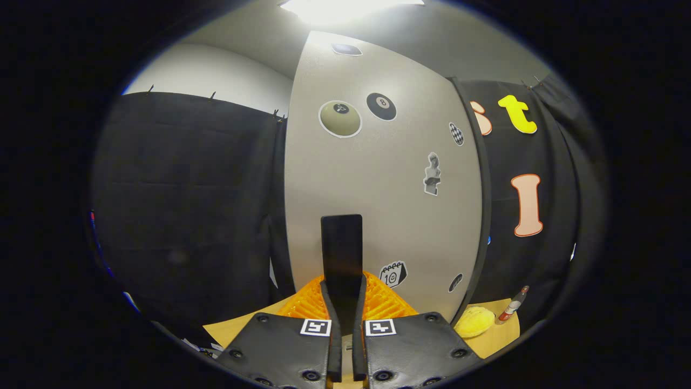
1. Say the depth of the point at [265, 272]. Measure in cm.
89.1 cm.
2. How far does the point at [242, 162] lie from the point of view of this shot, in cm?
It's roughly 90.2 cm from the lens.
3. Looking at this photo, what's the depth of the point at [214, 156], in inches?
That's 29.7 in.
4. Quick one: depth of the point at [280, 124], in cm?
114.6 cm.
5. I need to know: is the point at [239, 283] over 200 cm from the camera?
no
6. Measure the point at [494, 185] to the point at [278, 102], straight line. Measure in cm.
I get 210.3 cm.
